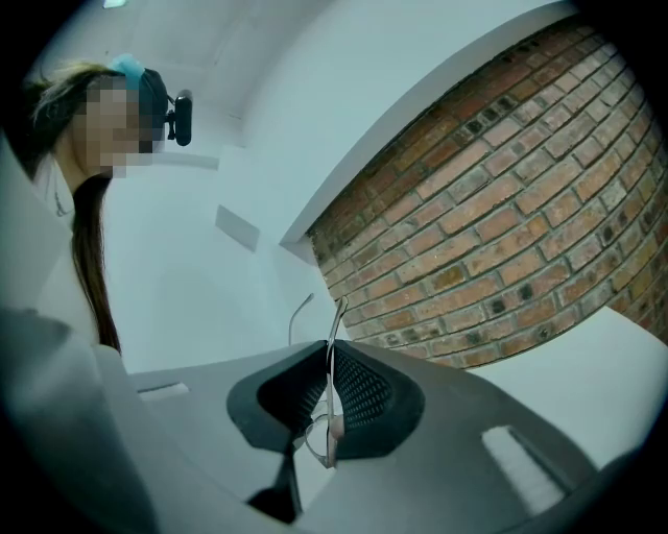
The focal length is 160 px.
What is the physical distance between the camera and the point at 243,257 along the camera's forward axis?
2.019 feet

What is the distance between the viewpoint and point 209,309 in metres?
0.464

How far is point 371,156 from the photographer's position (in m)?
0.421

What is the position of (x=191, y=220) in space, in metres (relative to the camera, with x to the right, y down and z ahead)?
(-0.665, -0.205, 0.569)

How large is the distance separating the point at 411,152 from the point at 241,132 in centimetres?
144.3

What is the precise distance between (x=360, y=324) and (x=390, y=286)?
7.91 inches

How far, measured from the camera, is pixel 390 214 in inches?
18.17

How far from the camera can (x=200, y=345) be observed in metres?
0.391

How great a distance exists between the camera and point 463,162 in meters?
0.298

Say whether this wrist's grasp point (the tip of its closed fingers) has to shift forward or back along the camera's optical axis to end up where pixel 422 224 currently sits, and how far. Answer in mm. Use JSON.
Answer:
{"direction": "forward", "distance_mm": 292}

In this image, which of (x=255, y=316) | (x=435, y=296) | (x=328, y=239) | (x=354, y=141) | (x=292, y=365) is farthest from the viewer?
(x=328, y=239)

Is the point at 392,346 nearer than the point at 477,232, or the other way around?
the point at 477,232

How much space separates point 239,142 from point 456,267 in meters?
1.531

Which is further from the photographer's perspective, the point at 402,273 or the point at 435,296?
the point at 402,273

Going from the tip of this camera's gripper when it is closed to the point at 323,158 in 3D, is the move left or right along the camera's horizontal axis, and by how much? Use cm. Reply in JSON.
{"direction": "left", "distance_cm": 2.8}

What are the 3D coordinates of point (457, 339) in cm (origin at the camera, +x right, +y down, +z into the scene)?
(33.3, 20.3, 33.9)

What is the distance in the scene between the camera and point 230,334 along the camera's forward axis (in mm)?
462

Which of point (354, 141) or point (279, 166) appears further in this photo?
point (279, 166)

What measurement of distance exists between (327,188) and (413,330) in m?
0.517

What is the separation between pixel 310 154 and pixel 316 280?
1.591 feet

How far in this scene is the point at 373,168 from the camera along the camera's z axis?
483mm

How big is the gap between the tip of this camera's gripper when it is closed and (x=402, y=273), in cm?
40.3

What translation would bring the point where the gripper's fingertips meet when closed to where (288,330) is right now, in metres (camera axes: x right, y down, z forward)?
(-0.160, 0.184, 0.427)

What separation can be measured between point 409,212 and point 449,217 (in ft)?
0.368

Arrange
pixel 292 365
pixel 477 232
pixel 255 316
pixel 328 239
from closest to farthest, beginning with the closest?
pixel 292 365 < pixel 477 232 < pixel 255 316 < pixel 328 239

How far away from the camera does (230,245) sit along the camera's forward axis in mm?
606

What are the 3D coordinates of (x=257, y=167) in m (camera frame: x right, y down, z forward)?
(-0.397, -0.500, 0.686)
